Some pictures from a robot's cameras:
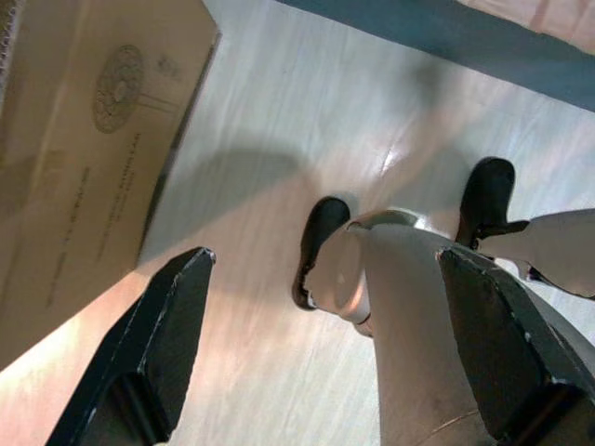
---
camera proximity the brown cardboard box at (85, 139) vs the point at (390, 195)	brown cardboard box at (85, 139)
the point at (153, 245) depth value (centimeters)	61.1
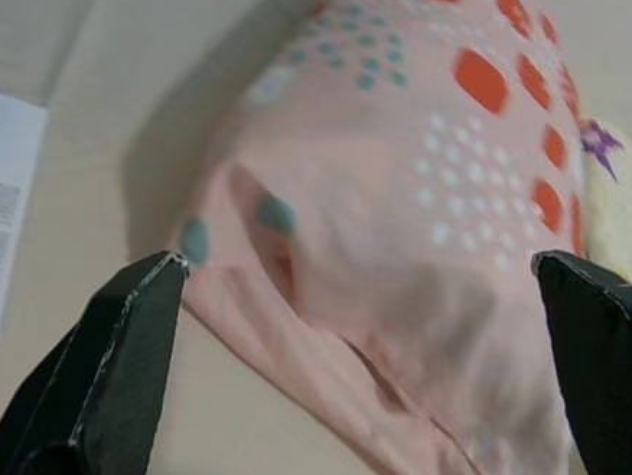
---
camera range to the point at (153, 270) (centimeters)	9.8
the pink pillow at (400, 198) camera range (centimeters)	38.7
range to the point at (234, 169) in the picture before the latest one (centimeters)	58.6
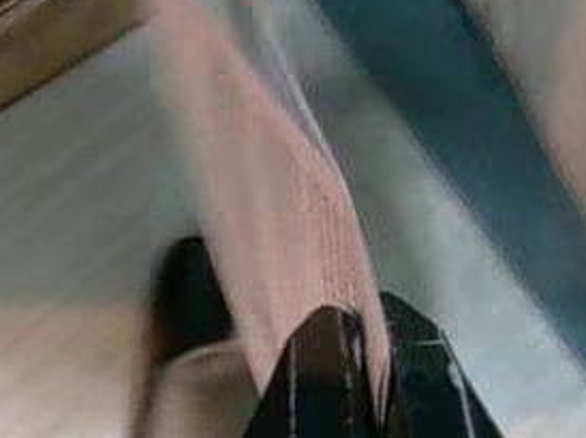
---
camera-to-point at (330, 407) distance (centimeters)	7.8
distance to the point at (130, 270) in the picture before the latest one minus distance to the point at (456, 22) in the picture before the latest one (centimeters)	-41.0
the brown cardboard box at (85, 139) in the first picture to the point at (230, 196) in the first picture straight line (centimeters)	30.1
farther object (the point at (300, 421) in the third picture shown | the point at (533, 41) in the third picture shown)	point at (533, 41) in the third picture shown
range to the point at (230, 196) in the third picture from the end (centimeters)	59.4
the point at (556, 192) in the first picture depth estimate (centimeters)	59.7
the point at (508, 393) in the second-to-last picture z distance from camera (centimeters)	42.2
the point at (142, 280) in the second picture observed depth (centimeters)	9.3
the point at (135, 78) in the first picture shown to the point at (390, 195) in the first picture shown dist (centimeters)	40.0
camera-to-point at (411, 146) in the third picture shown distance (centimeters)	65.4
